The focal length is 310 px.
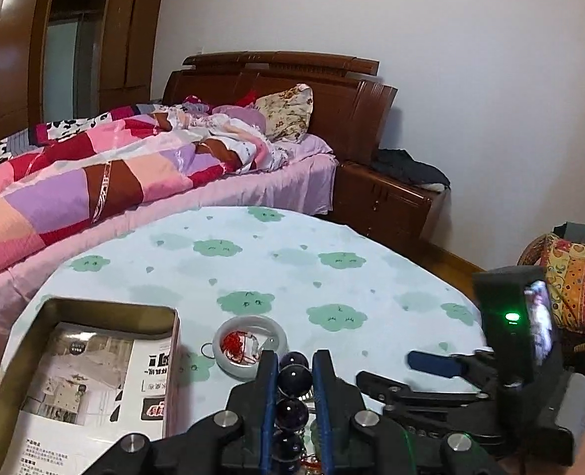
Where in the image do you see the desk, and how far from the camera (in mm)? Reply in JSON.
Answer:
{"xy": [339, 286], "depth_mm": 398}

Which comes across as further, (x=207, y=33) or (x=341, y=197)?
(x=207, y=33)

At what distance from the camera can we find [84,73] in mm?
2454

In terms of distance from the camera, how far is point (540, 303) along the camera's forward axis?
12.6 cm

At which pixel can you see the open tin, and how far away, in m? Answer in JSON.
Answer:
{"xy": [56, 306], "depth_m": 0.238}

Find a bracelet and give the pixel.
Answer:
(292, 410)

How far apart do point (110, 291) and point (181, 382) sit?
16.4cm

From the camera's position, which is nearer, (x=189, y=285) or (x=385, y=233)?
(x=189, y=285)

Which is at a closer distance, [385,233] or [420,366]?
[420,366]

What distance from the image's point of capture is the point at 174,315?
0.873 ft

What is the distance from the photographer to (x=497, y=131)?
4.377ft

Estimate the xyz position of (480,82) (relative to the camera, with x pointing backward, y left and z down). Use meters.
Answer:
(-1.291, -1.019, -0.901)

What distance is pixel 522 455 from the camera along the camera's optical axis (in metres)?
0.093

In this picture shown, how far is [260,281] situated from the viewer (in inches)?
15.29

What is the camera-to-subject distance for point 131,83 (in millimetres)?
2726

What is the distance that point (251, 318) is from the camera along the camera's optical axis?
30.7cm

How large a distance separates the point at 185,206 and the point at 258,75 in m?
1.418

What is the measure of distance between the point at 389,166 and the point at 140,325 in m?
1.494

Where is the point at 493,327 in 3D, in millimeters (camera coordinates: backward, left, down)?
(-127, -104, 42)

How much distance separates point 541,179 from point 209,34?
9.100 ft
